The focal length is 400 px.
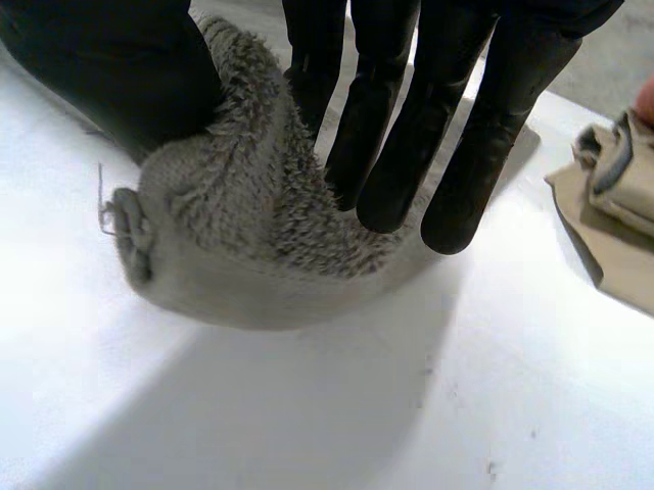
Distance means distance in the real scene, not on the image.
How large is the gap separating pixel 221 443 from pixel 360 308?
0.226ft

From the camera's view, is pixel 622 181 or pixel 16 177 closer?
pixel 16 177

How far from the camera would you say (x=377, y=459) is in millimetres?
114

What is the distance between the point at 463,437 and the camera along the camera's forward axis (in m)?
0.127

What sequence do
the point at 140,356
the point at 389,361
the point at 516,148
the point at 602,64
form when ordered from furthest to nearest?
1. the point at 602,64
2. the point at 516,148
3. the point at 389,361
4. the point at 140,356

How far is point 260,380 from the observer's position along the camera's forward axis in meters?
0.121

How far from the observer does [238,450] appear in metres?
0.105

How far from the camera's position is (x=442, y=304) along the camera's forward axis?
6.67 inches

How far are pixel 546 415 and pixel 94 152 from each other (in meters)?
0.208

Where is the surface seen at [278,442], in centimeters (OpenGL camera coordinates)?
(-1.2, -5.5, -10.9)

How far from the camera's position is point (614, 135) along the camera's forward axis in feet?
1.010

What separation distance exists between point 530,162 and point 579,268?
0.416 ft

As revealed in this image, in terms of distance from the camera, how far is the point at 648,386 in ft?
0.557

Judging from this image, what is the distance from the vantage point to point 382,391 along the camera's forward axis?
13.0 cm

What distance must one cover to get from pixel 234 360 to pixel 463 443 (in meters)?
0.076

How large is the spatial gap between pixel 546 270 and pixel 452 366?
0.102m

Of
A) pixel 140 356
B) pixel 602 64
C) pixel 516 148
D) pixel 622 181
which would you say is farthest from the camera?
pixel 602 64

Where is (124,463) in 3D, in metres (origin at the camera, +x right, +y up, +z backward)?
(-0.048, -0.053, -0.095)

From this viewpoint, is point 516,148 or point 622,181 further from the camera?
point 516,148

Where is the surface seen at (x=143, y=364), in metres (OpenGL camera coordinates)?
(-0.051, -0.035, -0.114)

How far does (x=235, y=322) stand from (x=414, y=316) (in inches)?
2.77

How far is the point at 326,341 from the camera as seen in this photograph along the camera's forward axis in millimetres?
138

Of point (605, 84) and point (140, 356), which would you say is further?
point (605, 84)
